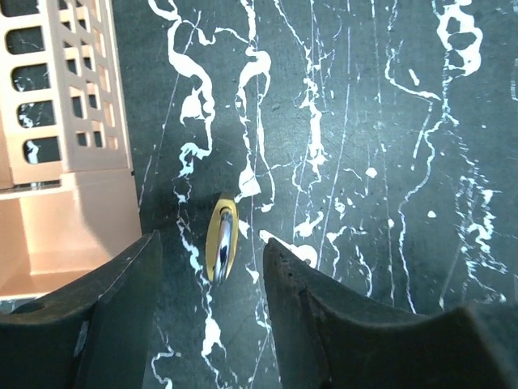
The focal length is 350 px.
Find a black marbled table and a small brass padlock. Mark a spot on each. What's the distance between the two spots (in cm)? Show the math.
Black marbled table: at (396, 162), depth ≈ 22.6 cm
Small brass padlock: at (222, 241), depth ≈ 16.8 cm
Gap in the image plane ≈ 12.3 cm
Depth gap = 22.6 - 16.8 = 5.8 cm
Distance = √(gap in the image plane² + depth gap²) = √(12.3² + 5.8²) = 13.6 cm
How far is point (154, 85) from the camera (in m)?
0.229
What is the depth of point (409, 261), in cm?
23.2
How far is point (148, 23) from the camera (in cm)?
22.5
